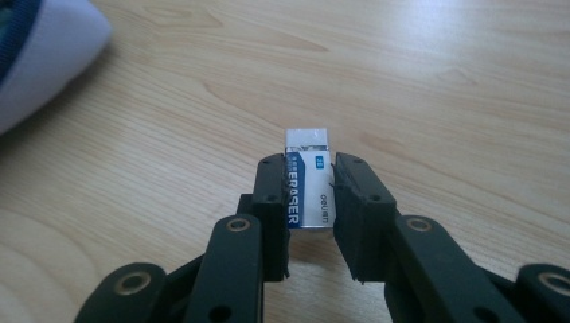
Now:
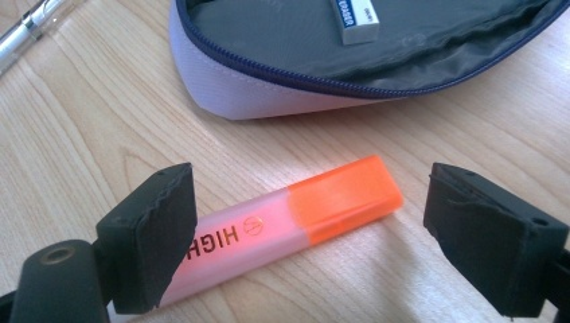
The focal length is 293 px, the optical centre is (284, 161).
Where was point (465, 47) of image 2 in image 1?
out of view
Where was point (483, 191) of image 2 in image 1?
on the gripper
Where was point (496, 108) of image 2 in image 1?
[30, 191]
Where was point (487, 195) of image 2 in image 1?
on the gripper
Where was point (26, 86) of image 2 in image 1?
out of view
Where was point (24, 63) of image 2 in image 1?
out of view
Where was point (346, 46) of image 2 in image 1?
out of view
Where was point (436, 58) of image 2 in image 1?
out of view
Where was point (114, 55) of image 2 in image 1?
out of view
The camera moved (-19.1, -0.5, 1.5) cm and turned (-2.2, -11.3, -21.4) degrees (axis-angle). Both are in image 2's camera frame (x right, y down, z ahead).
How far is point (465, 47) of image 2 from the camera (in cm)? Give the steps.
In image 1: out of view, so can't triangulate
Estimated depth ≈ 13.9 cm
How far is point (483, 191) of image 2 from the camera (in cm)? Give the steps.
In image 1: it moves with the camera, so can't triangulate
Estimated depth ≈ 7.3 cm
